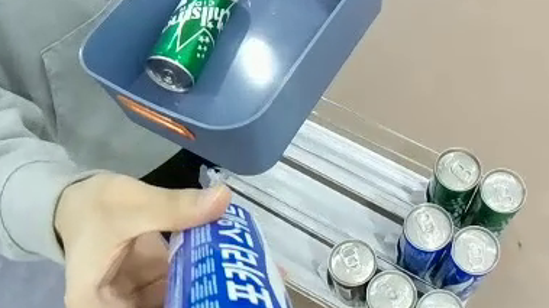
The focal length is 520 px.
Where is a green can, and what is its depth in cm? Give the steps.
Position in the image: (193, 28)
Endpoints: (171, 15), (216, 40)
Size in pixels = √((216 − 171)² + (40 − 15)²) = 51 px
True size ≈ 5.1 cm
Distance = focal length × true size / size in pixels = 520 × 5.1 / 51 = 52.0 cm
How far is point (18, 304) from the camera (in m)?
1.675
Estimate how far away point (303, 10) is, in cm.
52.5
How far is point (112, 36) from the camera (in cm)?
45.2
